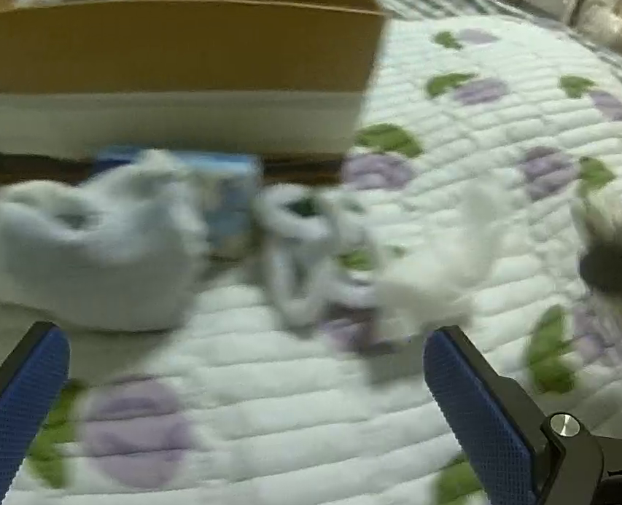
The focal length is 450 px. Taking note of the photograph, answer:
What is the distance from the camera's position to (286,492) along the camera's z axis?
14.9 cm

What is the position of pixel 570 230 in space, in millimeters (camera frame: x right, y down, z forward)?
(152, -8, 230)

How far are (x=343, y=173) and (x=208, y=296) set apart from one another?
114 mm

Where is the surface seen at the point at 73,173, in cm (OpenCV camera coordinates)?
(-12.7, -4.1, 21.6)

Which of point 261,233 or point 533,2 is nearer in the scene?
point 261,233

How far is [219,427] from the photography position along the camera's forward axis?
15.9 cm

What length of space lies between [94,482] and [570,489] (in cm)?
15.2

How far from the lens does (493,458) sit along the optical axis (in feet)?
0.266

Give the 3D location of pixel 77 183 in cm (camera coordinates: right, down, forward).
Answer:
(-12.8, -3.7, 22.3)

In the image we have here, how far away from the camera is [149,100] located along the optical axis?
0.190m

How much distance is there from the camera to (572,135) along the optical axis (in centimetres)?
27.0

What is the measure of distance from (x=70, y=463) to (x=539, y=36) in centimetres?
49.5

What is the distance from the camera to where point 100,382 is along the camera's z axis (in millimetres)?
162

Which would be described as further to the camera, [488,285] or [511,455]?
[488,285]

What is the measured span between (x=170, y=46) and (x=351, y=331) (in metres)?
0.146

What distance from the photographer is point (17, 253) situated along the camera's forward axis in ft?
0.434

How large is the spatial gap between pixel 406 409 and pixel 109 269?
0.416 ft

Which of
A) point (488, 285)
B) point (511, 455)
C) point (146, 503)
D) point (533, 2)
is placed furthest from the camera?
point (533, 2)

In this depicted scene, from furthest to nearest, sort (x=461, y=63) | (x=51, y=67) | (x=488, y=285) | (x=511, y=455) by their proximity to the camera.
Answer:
1. (x=461, y=63)
2. (x=488, y=285)
3. (x=51, y=67)
4. (x=511, y=455)

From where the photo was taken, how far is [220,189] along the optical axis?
0.187 metres

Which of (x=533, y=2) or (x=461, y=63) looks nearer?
(x=461, y=63)

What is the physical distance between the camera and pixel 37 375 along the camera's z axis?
8.7 centimetres

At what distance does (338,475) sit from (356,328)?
6.5 cm
